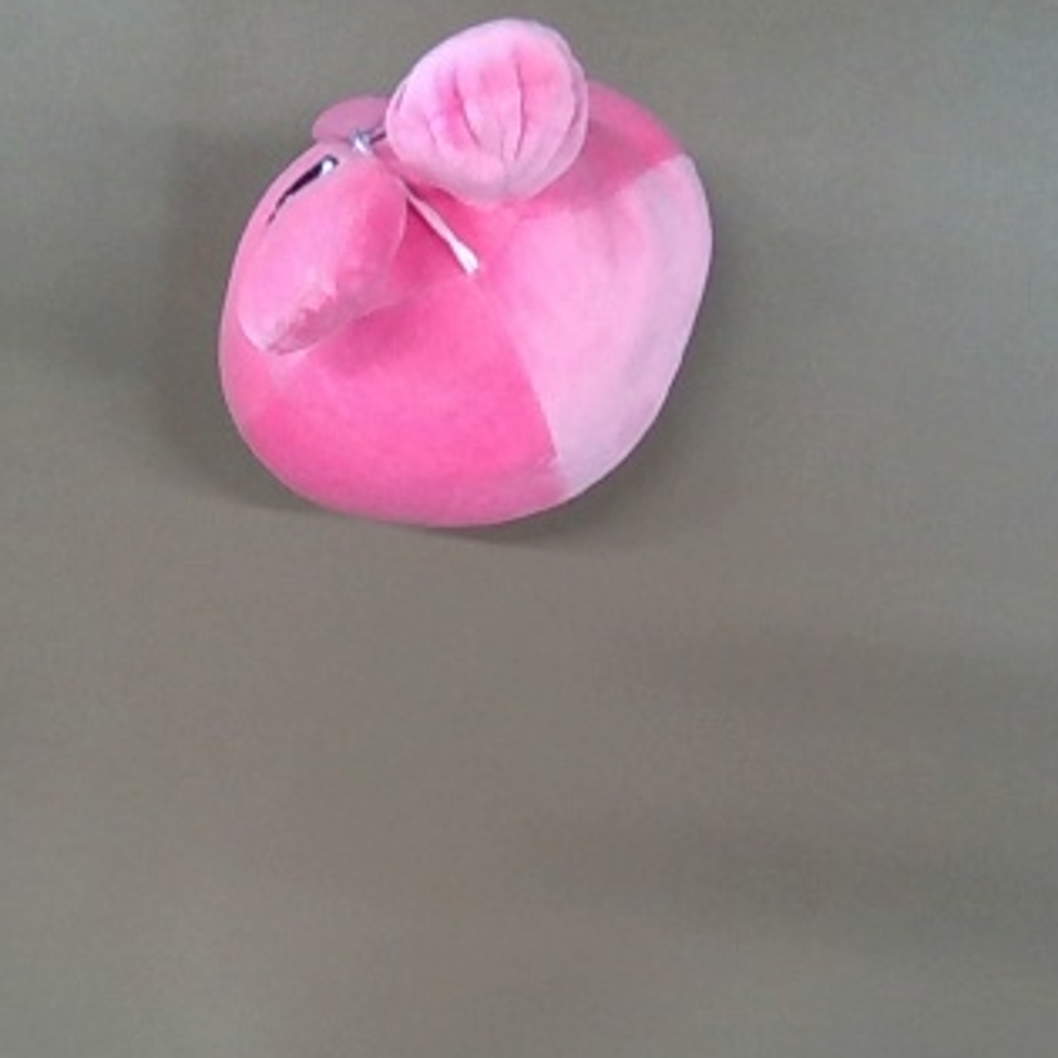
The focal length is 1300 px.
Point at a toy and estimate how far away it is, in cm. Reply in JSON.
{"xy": [471, 277], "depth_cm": 39.2}
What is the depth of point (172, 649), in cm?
59.0
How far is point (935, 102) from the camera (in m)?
0.513
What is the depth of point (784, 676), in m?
0.596
